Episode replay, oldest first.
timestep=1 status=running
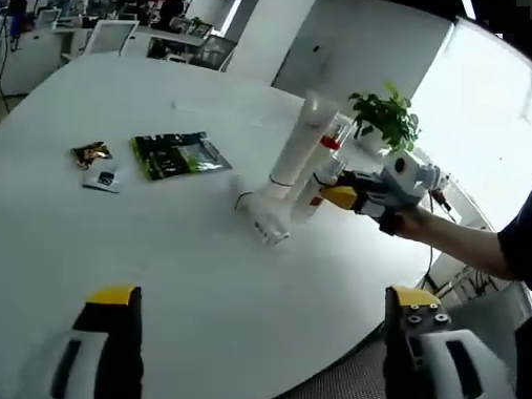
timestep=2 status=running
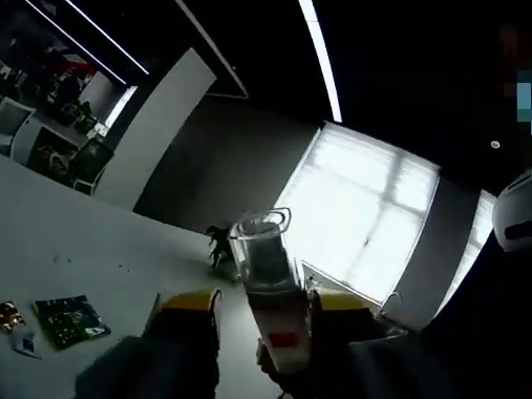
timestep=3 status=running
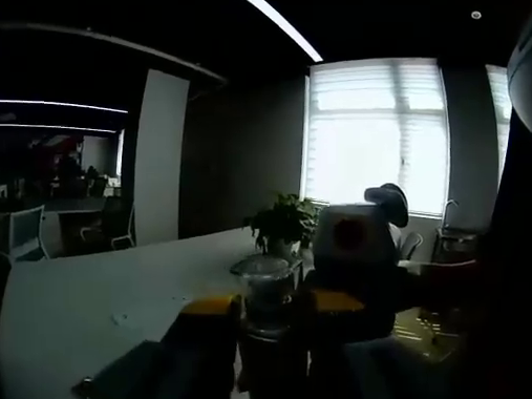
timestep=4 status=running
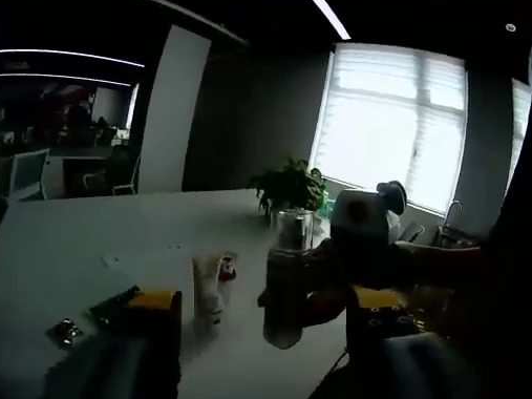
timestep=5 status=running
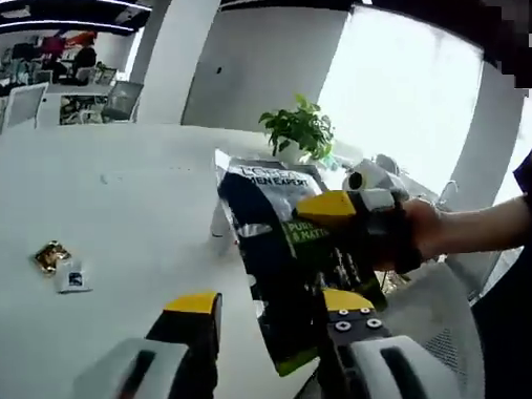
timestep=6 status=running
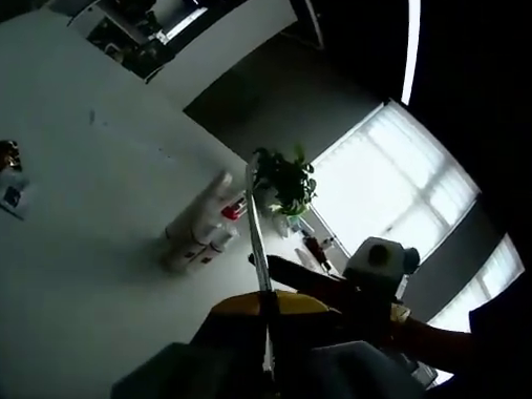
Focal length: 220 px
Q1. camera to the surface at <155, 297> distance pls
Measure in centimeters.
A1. About 26.1 cm.

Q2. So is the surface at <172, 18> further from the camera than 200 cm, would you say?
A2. Yes.

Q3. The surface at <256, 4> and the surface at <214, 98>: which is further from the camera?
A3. The surface at <214, 98>.

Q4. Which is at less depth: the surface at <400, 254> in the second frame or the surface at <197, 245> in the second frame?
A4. The surface at <197, 245> in the second frame.

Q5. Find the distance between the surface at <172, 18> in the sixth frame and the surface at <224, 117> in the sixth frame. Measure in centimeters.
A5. About 375.2 cm.

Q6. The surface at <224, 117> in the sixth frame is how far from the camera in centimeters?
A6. About 331.0 cm.

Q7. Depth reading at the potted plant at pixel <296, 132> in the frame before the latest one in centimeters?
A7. About 103.2 cm.

